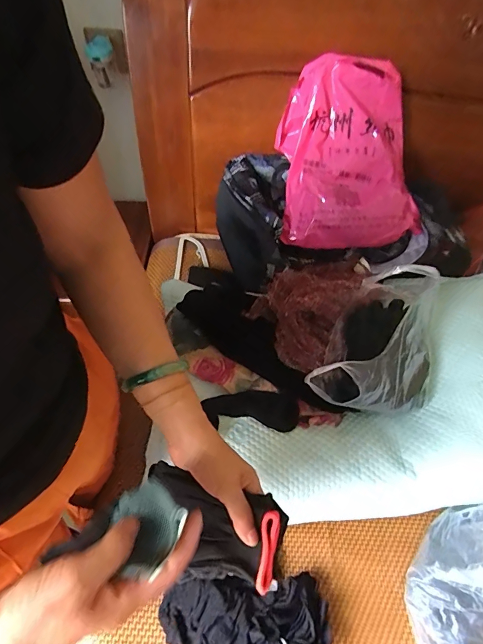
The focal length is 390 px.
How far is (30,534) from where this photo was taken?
0.442 m

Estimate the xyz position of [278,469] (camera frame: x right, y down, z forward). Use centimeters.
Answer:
(5.6, 22.3, 59.3)

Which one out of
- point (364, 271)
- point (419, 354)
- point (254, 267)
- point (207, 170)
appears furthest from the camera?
point (207, 170)

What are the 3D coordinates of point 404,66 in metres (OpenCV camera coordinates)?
(0.421, -0.662, 1.015)

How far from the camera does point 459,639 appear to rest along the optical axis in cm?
56.6

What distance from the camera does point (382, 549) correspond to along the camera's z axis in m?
0.666

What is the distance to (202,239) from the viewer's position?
1.087 metres

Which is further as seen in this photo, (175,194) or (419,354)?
(175,194)

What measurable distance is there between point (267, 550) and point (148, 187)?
937mm

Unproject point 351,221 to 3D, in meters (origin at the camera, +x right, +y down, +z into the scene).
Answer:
(0.228, -0.207, 0.811)

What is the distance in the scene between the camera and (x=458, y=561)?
57.2 centimetres

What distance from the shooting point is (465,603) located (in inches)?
22.49

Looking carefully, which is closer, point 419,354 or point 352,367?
point 352,367

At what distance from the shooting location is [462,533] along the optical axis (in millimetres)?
587

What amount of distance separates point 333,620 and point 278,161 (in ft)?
2.949

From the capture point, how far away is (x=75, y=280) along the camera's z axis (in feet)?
1.204

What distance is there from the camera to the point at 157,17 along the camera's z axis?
2.671ft

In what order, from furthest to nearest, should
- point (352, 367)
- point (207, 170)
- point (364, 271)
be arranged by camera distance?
point (207, 170), point (364, 271), point (352, 367)

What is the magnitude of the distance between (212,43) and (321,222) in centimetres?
47.9

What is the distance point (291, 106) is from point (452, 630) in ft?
3.289

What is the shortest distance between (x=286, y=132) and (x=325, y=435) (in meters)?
0.683

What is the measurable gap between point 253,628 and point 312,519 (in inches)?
7.21

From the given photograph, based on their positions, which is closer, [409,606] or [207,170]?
[409,606]
